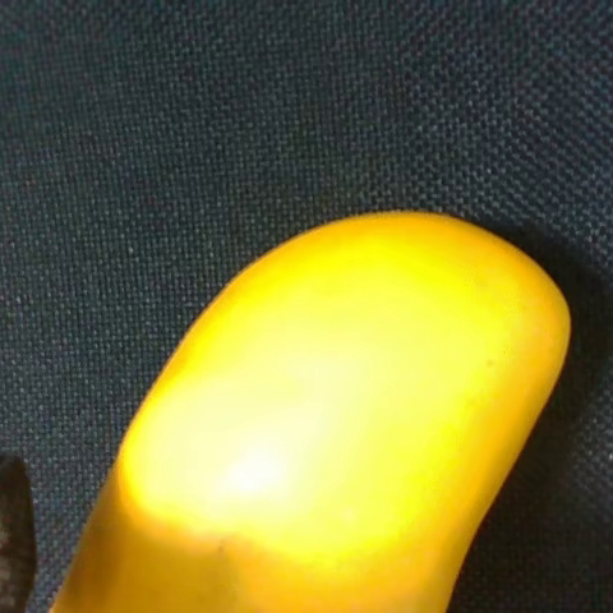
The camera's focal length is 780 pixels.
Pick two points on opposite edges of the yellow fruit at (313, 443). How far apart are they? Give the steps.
True span ≈ 5.5 cm
Opposite edges: (164, 371), (479, 523)
Span in the image = √((479 - 164)² + (523 - 371)²) = 350 px
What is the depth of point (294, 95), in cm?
15.8
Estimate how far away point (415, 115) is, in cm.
15.4
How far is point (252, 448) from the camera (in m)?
0.109
